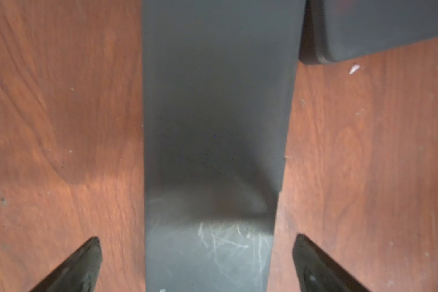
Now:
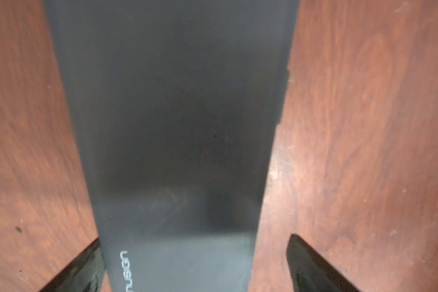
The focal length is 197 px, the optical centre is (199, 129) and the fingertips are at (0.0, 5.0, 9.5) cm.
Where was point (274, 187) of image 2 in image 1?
[283, 238]
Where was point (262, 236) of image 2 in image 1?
[274, 284]
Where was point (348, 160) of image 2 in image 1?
[340, 216]
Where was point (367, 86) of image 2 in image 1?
[345, 161]
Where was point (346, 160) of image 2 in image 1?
[338, 216]
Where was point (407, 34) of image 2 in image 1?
[368, 127]
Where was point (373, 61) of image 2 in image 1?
[347, 144]
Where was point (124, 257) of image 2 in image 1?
out of view
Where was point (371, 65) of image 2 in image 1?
[346, 147]
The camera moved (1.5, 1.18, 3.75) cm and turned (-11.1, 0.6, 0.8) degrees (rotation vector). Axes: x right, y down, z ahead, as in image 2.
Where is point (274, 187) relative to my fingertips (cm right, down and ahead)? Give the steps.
Match in image 1: (283, 238)
Lens distortion: small
Without the rotation = (283, 238) rotated by (11.1, -0.6, -0.8) degrees = (275, 191)
Shift in y = 191 − 187 = 4 px, too small to triangulate
Depth by eye ≈ 11.1 cm
Right of the camera ≈ 4.3 cm
Down from the camera ≈ 3.1 cm
Offset = (right, down, depth) − fingertips = (4.3, 3.1, 11.1) − (0.0, 5.0, 9.5) = (4.3, -1.9, 1.6) cm
Is that point where the fingertips would close? no
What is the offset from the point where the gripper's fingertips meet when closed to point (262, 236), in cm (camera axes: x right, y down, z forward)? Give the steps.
Match in image 1: (274, 284)
Lens distortion: small
Without the rotation = (274, 284) rotated by (11.1, -0.6, -0.8) degrees = (265, 229)
Shift in y = 229 − 236 = -7 px, too small to triangulate
Depth by eye ≈ 12.6 cm
Right of the camera ≈ 4.1 cm
Down from the camera ≈ 6.4 cm
Offset = (right, down, depth) − fingertips = (4.1, 6.4, 12.6) − (0.0, 5.0, 9.5) = (4.1, 1.4, 3.1) cm
Is that point where the fingertips would close? no
